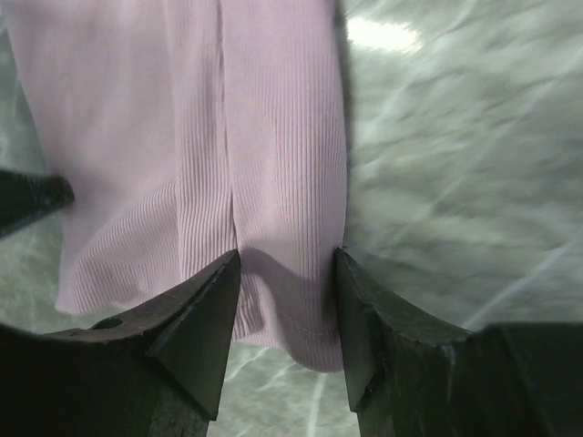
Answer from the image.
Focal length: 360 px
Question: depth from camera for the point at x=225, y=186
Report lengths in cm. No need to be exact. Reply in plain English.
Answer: Along the camera's viewing axis, the point at x=225, y=186 is 15cm out.

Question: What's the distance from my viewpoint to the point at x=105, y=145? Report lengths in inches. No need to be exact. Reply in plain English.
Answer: In camera coordinates, the point at x=105, y=145 has a depth of 7in.

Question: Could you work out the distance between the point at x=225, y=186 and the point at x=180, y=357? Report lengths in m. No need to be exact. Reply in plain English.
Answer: Going straight from the point at x=225, y=186 to the point at x=180, y=357 covers 0.09m.

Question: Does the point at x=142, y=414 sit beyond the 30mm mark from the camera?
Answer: yes

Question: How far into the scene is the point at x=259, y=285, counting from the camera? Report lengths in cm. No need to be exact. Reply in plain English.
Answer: The depth of the point at x=259, y=285 is 16cm.

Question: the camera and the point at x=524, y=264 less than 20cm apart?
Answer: yes

